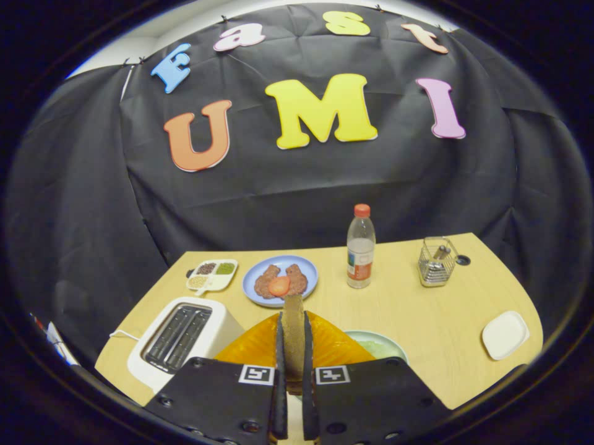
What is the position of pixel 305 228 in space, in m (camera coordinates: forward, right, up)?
(0.811, 0.036, -0.030)

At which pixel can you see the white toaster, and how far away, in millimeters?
[182, 337], 204 millimeters

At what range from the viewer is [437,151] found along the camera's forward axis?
0.576 m

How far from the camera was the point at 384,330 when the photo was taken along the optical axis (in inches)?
12.73

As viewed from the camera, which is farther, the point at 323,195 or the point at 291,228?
the point at 291,228

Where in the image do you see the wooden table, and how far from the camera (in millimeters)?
[428,309], 339 millimeters

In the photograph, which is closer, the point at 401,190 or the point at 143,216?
the point at 401,190

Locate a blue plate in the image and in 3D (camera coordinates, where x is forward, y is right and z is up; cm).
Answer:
(249, 282), at (54.0, -13.7, -19.9)

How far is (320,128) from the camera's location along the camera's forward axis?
2.105 feet

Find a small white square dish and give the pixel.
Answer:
[505,334]

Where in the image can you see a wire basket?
(437,261)

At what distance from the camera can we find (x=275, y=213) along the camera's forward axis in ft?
2.627

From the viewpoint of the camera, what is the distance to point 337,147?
66.2 centimetres

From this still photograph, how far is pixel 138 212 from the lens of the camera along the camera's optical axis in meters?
0.773

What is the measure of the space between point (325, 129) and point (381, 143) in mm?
212

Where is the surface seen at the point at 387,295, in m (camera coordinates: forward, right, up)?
(0.424, 0.222, -0.204)

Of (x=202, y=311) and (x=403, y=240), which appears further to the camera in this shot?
(x=403, y=240)

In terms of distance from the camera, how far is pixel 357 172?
2.250 feet

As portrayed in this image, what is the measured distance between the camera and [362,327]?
1.136 ft

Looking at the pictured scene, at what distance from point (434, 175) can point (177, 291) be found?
1053mm

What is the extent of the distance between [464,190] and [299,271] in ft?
2.589

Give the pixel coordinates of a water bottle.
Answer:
[361,247]

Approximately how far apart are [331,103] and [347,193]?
395mm
